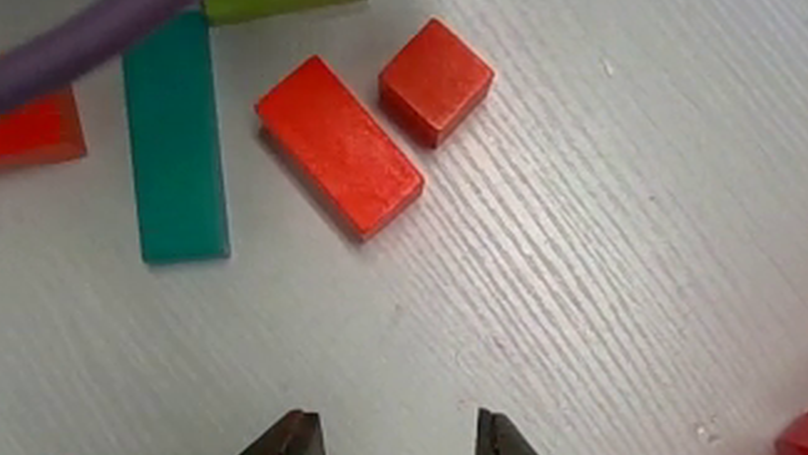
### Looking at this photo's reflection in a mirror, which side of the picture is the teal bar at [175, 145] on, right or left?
right

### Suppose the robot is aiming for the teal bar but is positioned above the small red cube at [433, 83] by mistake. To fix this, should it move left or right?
left

